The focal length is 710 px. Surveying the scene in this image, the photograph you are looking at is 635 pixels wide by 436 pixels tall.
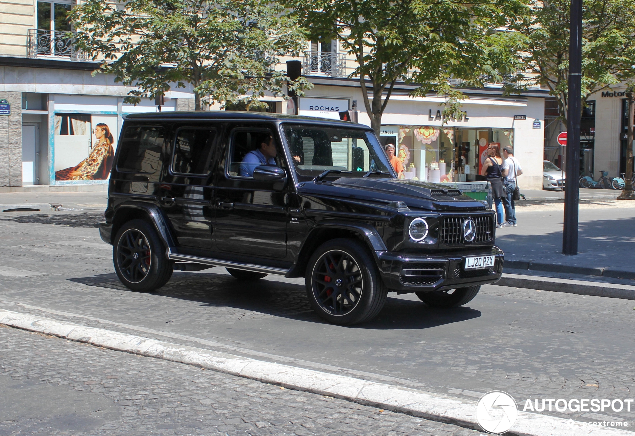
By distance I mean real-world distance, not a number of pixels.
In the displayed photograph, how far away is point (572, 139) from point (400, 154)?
20494 millimetres

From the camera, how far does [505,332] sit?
244 inches

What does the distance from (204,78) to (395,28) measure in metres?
4.76

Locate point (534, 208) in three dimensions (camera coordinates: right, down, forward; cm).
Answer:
(666, -30, 2181)

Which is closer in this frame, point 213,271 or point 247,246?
point 247,246

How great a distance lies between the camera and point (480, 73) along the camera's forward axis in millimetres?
19000

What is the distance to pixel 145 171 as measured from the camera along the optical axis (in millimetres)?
7859

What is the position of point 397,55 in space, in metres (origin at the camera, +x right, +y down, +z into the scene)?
(1.92, -3.92, 17.14)

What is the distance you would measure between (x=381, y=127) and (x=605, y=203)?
9.87 meters

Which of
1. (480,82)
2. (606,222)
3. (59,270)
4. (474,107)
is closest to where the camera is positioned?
(59,270)

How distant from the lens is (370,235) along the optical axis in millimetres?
5934

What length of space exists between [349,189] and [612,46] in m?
18.7

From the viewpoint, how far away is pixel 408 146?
31.0m

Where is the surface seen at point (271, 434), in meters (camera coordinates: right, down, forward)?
(-0.24, 1.13, 3.71)

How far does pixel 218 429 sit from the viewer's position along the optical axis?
149 inches

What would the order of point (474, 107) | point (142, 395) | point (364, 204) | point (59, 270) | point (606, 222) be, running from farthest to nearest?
point (474, 107) > point (606, 222) > point (59, 270) > point (364, 204) > point (142, 395)

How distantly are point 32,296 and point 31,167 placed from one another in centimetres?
1931

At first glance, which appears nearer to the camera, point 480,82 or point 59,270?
point 59,270

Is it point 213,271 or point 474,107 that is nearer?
point 213,271

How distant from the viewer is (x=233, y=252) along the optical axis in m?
7.03

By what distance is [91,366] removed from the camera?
4.92 meters

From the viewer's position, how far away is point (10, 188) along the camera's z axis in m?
24.3

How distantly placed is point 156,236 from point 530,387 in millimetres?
4433
